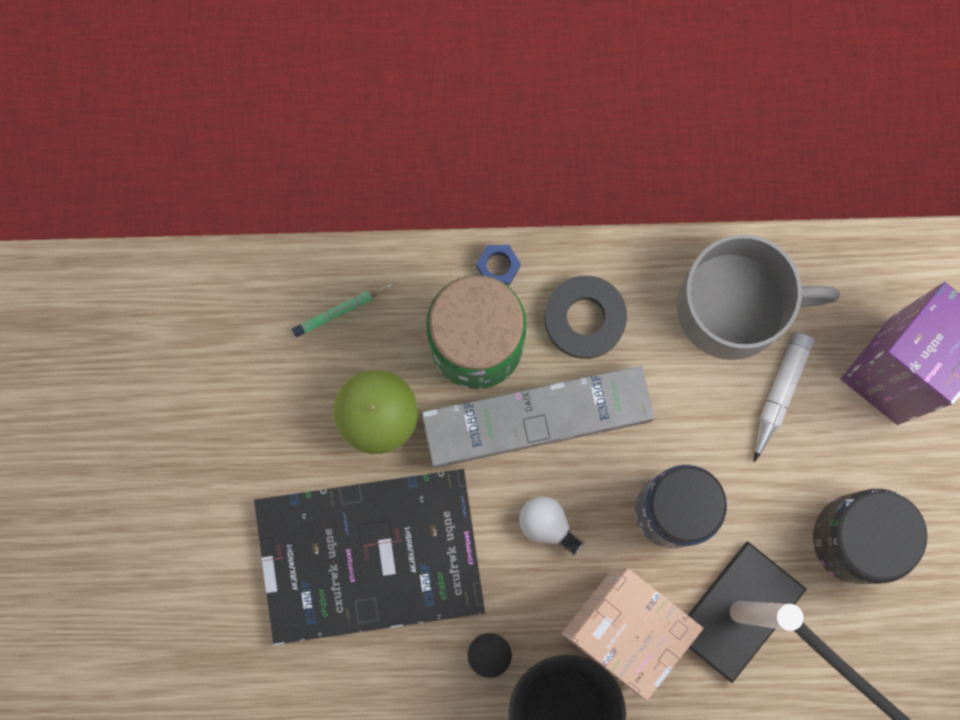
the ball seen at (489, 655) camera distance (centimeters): 156
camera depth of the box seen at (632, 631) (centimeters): 142
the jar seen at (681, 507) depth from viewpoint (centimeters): 148
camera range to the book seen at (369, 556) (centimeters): 160
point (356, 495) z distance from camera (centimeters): 160
